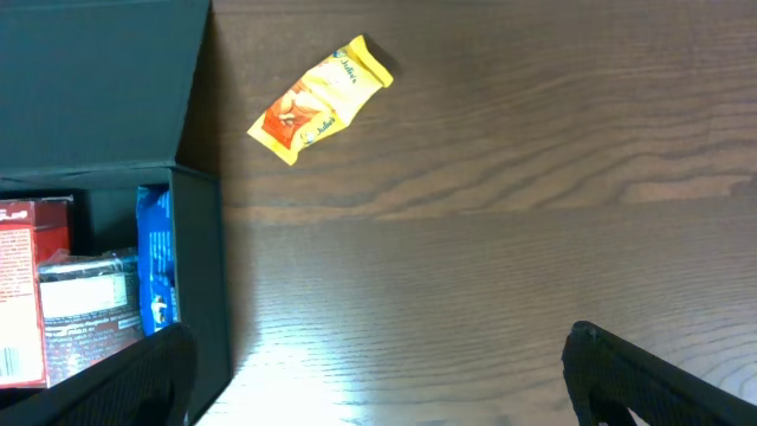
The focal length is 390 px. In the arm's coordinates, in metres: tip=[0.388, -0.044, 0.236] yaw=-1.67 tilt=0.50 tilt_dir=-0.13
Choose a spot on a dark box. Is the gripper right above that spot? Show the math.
Dark box: pixel (98, 63)
Where the gripper would land: (371, 269)
Gap right in the image ≈ -0.224 m
Gap up in the image ≈ 0.168 m
Image right, in the arm's axes = (cos(yaw), sin(yaw)) = (cos(-1.67), sin(-1.67)) = (-0.099, -0.995)
Image up, in the arm's axes = (-sin(yaw), cos(yaw)) = (0.995, -0.099)
Move = gap right × image right + gap up × image up = -0.224 × (-0.099, -0.995) + 0.168 × (0.995, -0.099) = (0.189, 0.206) m
Goal = tip + move = (0.388, -0.044) + (0.189, 0.206) = (0.577, 0.162) m
Distance to move = √(0.189² + 0.206²) = 0.280 m
Lined up (within 0.02 m)? 0.280 ≥ 0.02, so no
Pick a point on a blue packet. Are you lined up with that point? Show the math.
Blue packet: pixel (159, 311)
Where the gripper would land: (371, 269)
Gap right in the image ≈ -0.162 m
Gap up in the image ≈ -0.030 m
Image right, in the arm's axes = (cos(yaw), sin(yaw)) = (cos(-1.67), sin(-1.67)) = (-0.099, -0.995)
Image up, in the arm's axes = (-sin(yaw), cos(yaw)) = (0.995, -0.099)
Move = gap right × image right + gap up × image up = -0.162 × (-0.099, -0.995) + (-0.030) × (0.995, -0.099) = (-0.014, 0.164) m
Goal = tip + move = (0.388, -0.044) + (-0.014, 0.164) = (0.374, 0.120) m
Distance to move = √((-0.014)² + 0.164²) = 0.165 m
Lined up (within 0.02 m)? 0.165 ≥ 0.02, so no
